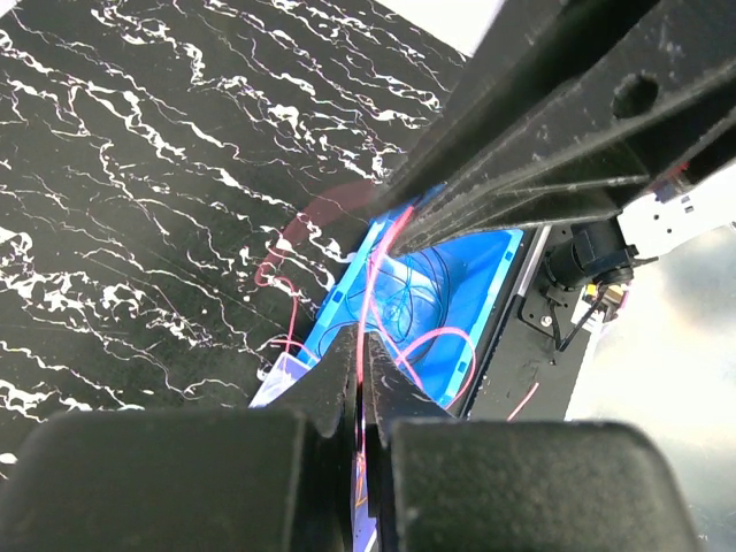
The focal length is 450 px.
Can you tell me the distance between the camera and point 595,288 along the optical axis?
0.628 m

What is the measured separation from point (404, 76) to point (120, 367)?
1.776 ft

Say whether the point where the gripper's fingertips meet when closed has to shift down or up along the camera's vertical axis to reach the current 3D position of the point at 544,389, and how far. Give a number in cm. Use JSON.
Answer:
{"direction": "down", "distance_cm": 12.0}

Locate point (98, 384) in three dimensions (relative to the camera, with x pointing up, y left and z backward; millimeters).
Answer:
(-110, 285, -466)

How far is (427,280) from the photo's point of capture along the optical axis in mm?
578

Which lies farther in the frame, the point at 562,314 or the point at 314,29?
the point at 314,29

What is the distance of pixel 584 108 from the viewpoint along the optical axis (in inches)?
3.97

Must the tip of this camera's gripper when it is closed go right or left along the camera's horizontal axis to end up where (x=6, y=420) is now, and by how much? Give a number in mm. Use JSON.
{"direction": "left", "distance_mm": 25}

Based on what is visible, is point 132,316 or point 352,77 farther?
point 352,77

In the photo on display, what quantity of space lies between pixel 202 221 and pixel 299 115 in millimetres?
198

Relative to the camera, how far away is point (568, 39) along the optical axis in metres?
0.113

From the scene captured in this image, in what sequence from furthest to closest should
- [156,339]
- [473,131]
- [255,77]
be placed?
[255,77]
[156,339]
[473,131]

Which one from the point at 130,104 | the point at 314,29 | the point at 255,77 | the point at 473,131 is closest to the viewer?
the point at 473,131

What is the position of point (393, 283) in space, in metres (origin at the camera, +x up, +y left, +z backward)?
(-0.004, -0.030, -0.567)

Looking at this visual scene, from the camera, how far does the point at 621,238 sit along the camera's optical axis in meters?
0.483

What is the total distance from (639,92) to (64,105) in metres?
0.642

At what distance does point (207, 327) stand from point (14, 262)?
0.216 meters

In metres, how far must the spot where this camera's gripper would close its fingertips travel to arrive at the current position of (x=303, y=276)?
0.406

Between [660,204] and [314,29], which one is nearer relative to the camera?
[660,204]

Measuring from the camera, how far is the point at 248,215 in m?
0.552

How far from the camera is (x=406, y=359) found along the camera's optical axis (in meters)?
0.110

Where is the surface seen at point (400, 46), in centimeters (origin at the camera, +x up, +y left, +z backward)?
(35.5, -4.7, -67.8)

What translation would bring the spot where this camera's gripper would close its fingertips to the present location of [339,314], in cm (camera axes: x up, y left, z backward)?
(-2.2, 3.4, -38.5)

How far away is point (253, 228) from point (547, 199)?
44.9 centimetres

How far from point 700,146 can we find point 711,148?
0.027 metres

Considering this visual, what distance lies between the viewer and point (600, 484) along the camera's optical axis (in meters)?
0.031

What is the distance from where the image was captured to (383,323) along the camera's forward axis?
21.58 inches
